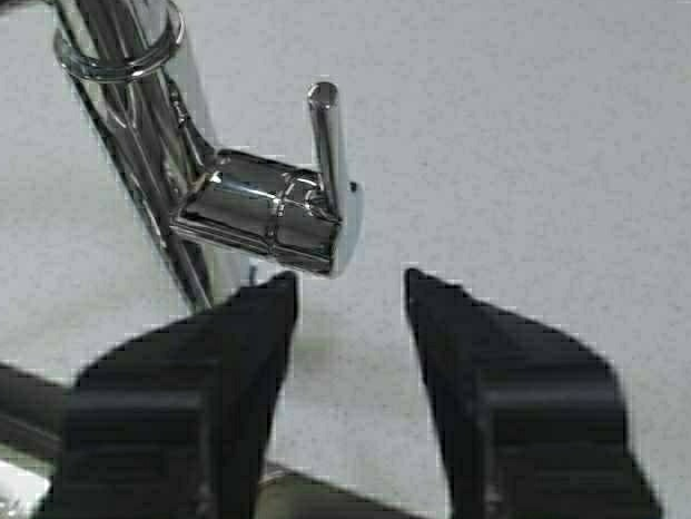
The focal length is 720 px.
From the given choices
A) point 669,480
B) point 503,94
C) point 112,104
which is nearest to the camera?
point 112,104

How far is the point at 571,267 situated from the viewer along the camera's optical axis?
0.456 meters

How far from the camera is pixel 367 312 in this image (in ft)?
1.467

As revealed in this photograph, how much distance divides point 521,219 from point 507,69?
0.462 ft

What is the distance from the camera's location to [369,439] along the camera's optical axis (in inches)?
16.42

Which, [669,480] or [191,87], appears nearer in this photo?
[191,87]

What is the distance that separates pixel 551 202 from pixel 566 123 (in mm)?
74

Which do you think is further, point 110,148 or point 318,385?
point 318,385

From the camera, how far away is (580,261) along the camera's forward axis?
45.9cm

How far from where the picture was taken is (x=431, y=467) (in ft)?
1.347

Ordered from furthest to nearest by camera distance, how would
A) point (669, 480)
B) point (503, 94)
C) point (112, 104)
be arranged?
point (503, 94) → point (669, 480) → point (112, 104)

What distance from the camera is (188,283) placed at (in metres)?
0.300

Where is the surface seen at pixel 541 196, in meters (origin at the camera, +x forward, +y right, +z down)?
(0.485, 0.134, -0.043)

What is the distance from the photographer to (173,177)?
0.246m

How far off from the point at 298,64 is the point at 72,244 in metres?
0.217

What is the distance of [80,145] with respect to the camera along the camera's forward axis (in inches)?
20.48

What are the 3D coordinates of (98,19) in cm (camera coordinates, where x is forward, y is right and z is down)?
(19.2, -6.5, -6.4)

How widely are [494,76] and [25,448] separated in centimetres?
40.8

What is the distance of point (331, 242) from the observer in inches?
10.00

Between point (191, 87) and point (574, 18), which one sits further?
point (574, 18)

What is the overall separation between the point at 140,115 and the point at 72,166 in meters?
0.319

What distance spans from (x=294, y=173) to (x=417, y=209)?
0.769 feet

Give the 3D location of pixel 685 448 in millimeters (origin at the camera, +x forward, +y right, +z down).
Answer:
(395, 191, 106)
